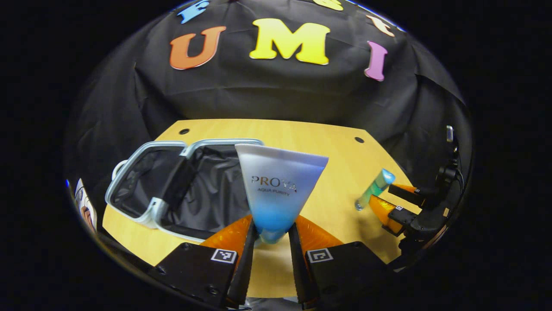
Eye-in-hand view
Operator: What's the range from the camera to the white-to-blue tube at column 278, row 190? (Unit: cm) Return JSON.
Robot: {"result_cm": 8.5}
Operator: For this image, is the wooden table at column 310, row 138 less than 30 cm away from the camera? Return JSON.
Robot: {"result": false}
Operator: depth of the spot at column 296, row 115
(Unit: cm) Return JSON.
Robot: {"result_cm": 63.6}
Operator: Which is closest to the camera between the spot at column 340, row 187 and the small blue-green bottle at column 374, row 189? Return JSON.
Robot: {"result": "small blue-green bottle at column 374, row 189"}
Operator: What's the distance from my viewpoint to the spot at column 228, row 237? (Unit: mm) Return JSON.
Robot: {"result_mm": 91}
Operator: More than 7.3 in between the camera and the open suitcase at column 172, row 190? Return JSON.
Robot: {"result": true}
